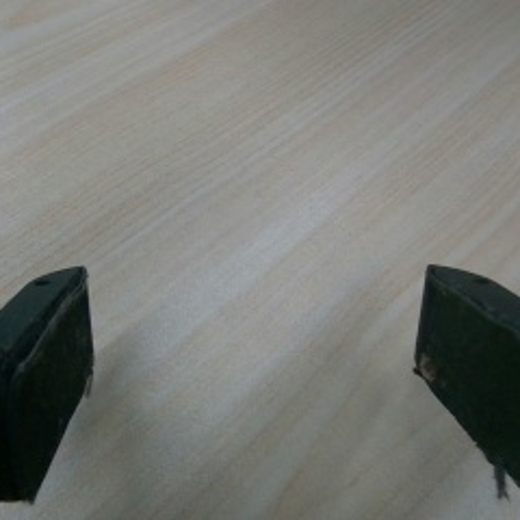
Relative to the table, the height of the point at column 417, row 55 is 0.000m.
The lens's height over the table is 0.113m.
